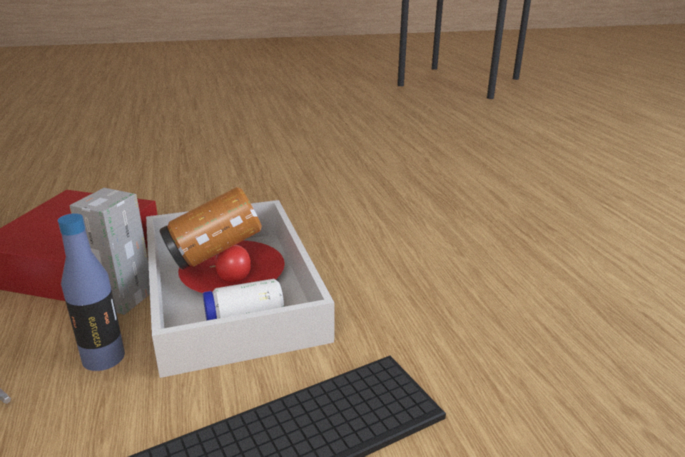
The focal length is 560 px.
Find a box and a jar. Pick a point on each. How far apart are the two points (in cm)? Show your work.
Box: at (117, 243), depth ~ 88.6 cm
Jar: at (242, 299), depth ~ 87.3 cm
Offset across the image ~ 21.7 cm
Depth offset = 88.6 - 87.3 = 1.3 cm
Distance = sqrt(offset across the image**2 + depth offset**2) = sqrt(21.7**2 + 1.3**2) = 21.7 cm
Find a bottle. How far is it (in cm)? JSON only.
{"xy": [89, 299], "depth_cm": 76.0}
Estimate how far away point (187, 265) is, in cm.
94.6
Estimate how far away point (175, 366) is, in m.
0.803
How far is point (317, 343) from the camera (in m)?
0.867
